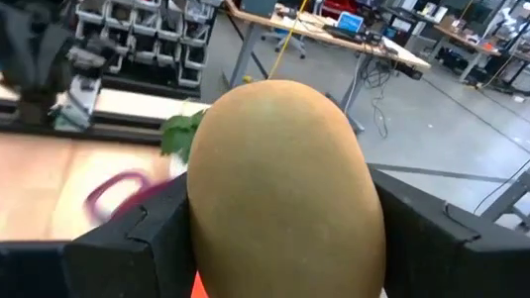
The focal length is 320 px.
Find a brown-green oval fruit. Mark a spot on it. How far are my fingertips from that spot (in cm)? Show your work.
Where the fingertips would meet: at (277, 177), depth ≈ 10.9 cm
Brown-green oval fruit: at (288, 225), depth ≈ 7.2 cm
Ahead = object depth − fingertip depth = 7.2 − 10.9 = -3.7 cm
Right of the fingertips ≈ -0.1 cm
Down from the fingertips ≈ 0.5 cm
Total distance = √(ahead² + right² + down²) = √((-3.7)² + (-0.1)² + 0.5²) = 3.7 cm
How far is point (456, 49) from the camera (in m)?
5.847
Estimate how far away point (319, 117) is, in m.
0.079
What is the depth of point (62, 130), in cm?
54.8
